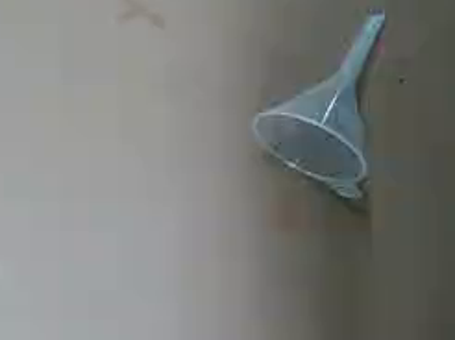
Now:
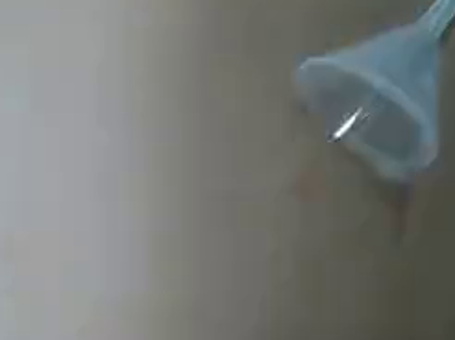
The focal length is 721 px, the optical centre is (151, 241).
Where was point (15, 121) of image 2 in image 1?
[48, 203]
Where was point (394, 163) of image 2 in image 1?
[346, 184]
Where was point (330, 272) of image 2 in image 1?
[315, 281]
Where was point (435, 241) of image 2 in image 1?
[396, 240]
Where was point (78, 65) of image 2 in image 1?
[88, 153]
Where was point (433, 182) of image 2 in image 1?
[381, 193]
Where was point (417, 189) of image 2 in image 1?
[369, 201]
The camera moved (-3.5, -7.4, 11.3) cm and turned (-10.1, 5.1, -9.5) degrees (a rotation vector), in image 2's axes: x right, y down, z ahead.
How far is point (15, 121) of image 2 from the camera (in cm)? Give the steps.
Same point in image 1: (48, 203)
Lens distortion: small
Corrected for the turn = (48, 203) rotated by (10.1, -5.1, 9.5) degrees = (-3, 49)
Parallax in y = 49 - 121 = -72 px
Pixels from centre = 49 - 241 = -192 px
Depth = (focal length · move down - pixels from centre · move ahead) / parallax = (721 · (-7.4) - (-192) · 11.3) / (-72) = (-5335.4 - (-2169.6)) / (-72) = -3165.8 / (-72) = 44.0 cm
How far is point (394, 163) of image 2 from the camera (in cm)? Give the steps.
Same point in image 1: (346, 184)
Lens distortion: small
Corrected for the turn = (346, 184) rotated by (10.1, -5.1, 9.5) degrees = (300, 84)
Parallax in x = 300 - 394 = -94 px
Pixels from centre = 300 - 151 = 149 px
Depth = (focal length · move right - pixels from centre · move ahead) / parallax = (721 · (-3.5) - 149 · 11.3) / (-94) = (-2523.5 - 1683.7) / (-94) = -4207.2 / (-94) = 44.8 cm
